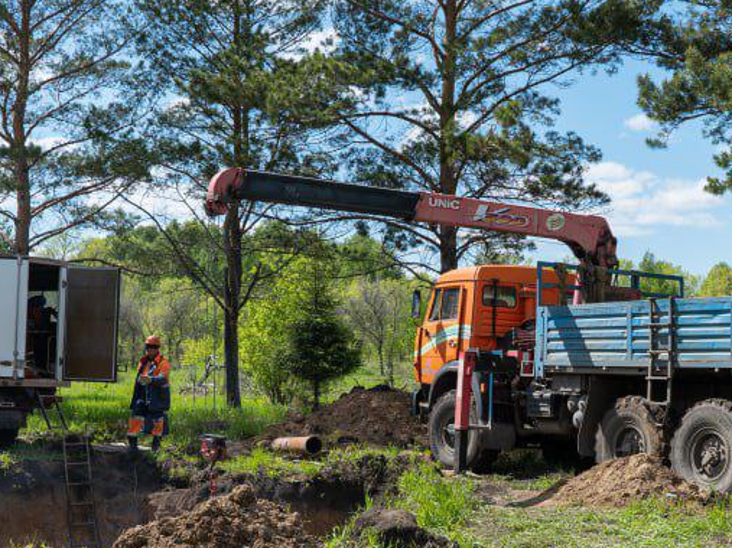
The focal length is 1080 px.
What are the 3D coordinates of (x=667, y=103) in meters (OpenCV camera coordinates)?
(5.13, -2.86, 18.63)

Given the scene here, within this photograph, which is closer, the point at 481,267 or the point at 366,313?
the point at 481,267

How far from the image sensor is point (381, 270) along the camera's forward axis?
2269cm

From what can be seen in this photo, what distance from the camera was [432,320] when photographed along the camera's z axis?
1549 centimetres

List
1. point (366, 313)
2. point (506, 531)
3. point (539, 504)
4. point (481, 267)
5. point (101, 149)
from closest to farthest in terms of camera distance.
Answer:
point (506, 531) → point (539, 504) → point (481, 267) → point (101, 149) → point (366, 313)

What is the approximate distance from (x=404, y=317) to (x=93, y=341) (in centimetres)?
3790

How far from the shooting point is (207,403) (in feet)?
85.4

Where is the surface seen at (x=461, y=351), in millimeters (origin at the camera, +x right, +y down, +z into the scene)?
(1279, 1050, 14373)

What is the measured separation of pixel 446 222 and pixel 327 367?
1185cm

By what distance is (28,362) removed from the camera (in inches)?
586

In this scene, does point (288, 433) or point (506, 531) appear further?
point (288, 433)

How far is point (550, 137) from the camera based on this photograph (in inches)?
833

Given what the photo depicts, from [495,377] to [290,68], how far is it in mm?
9530

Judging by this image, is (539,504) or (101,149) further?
(101,149)

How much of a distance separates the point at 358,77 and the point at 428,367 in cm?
746

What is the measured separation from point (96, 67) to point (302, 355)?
7812 mm

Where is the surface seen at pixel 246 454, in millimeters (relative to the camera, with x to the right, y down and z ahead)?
(-1831, 2785, 16311)

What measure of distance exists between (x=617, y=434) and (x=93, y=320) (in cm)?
757

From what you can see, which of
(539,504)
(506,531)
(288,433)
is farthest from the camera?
(288,433)

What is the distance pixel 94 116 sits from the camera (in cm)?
2331

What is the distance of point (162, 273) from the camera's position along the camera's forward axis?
2430 cm

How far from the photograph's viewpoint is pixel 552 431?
45.0ft

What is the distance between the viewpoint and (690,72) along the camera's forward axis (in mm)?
18103
